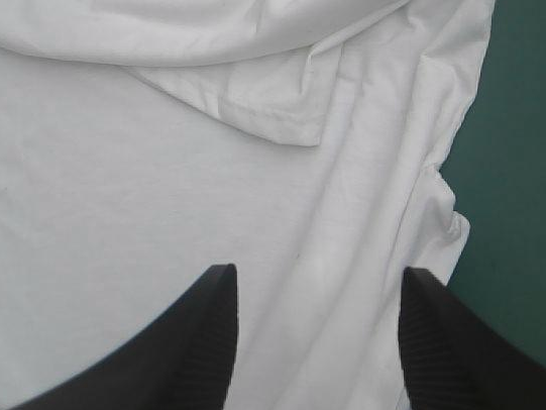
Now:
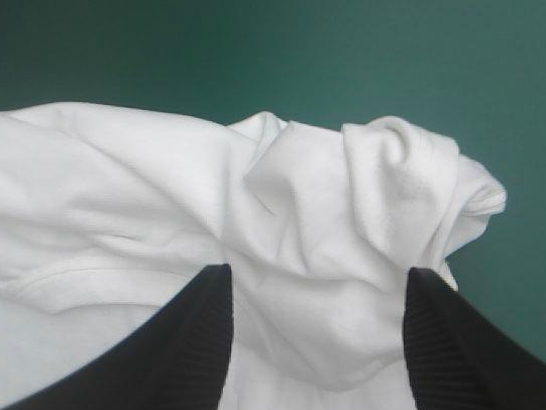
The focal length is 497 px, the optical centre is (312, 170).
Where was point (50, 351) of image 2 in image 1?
[181, 6]
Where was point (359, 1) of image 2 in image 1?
out of view
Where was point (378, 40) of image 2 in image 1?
out of view
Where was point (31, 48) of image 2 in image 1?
out of view
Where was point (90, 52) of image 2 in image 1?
out of view
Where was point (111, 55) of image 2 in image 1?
out of view
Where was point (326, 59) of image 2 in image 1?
out of view
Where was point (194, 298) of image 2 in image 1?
on the gripper
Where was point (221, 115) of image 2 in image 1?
out of view
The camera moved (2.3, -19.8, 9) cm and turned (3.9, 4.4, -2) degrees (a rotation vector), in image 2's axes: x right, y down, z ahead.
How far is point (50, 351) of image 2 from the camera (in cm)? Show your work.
In image 1: (181, 6)
Lens distortion: small
Without the rotation = (181, 6) rotated by (-3.9, -4.4, 2) degrees = (148, 34)
Shift in y = 34 - 351 = -317 px
Pixels from centre = 34 - 170 = -136 px
Depth = (focal length * move down - pixels from centre * move ahead) / shift = (497 * (-19.8) - (-136) * 9) / (-317) = (-9840.6 - (-1224)) / (-317) = -8616.6 / (-317) = 27.2 cm
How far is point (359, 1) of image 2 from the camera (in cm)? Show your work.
In image 1: out of view, so can't triangulate
Estimated depth: about 29.1 cm
